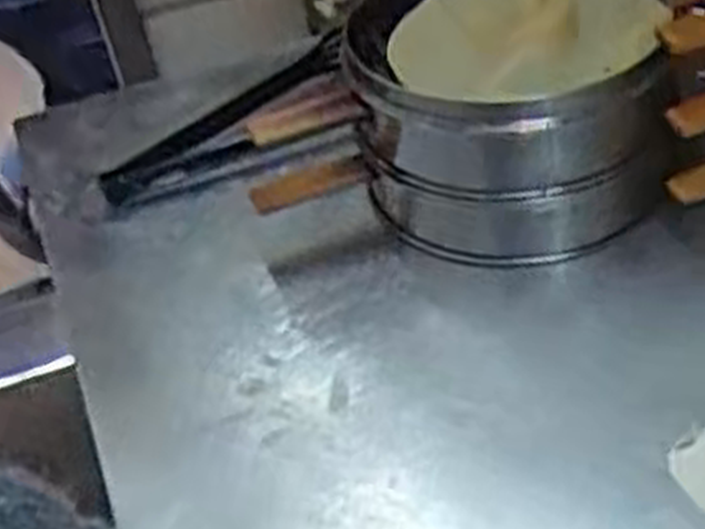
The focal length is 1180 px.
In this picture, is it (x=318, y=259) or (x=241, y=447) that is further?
(x=318, y=259)

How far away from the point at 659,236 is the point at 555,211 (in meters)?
0.082

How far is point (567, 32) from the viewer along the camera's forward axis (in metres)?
0.866

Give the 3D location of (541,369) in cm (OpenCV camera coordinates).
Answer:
(12.3, 6.9, 76.2)

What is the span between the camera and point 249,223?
34.31 inches

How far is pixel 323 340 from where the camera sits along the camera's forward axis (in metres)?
0.809

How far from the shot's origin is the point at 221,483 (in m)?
0.732

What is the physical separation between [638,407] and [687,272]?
13.2cm

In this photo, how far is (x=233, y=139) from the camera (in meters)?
0.956

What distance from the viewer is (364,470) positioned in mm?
711

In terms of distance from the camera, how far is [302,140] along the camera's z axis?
923 millimetres

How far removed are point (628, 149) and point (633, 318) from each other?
0.115 m

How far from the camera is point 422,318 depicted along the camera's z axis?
0.809 metres

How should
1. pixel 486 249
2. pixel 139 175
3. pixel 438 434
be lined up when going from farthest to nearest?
pixel 139 175, pixel 486 249, pixel 438 434

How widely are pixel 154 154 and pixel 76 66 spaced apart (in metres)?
1.138

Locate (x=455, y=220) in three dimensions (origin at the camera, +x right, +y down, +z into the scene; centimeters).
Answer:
(7.2, -3.1, 82.5)

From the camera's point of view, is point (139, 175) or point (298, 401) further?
point (139, 175)

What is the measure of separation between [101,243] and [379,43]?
25.4 cm

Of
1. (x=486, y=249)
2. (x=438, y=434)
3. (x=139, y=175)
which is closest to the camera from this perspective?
(x=438, y=434)

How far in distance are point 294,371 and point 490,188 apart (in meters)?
0.178

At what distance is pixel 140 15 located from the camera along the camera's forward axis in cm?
180.7

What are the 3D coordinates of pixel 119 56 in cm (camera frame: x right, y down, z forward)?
(-34.7, -31.7, 192.0)
